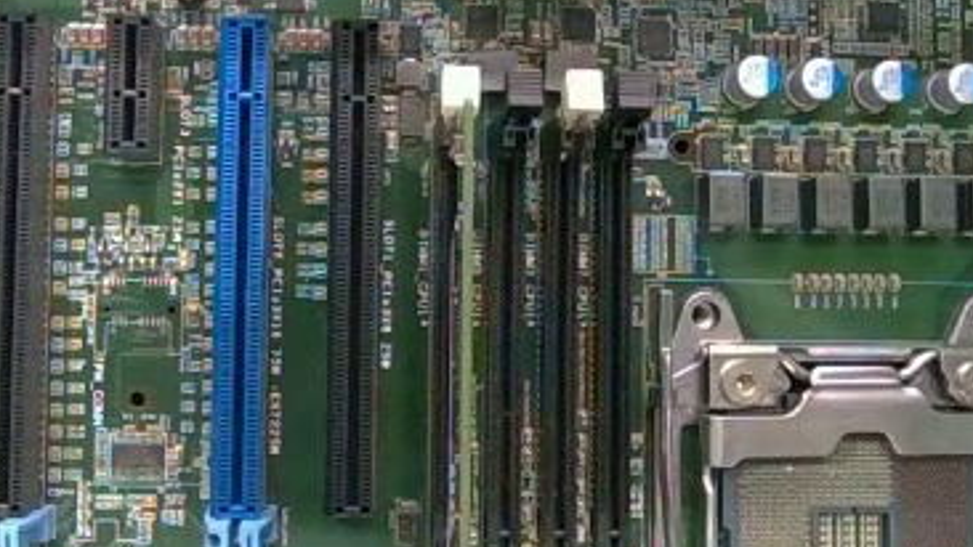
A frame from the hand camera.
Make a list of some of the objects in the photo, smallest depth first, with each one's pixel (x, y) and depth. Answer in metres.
1. black PCIe slot: [134, 43], 0.193 m
2. black PCIe slot: [354, 102], 0.197 m

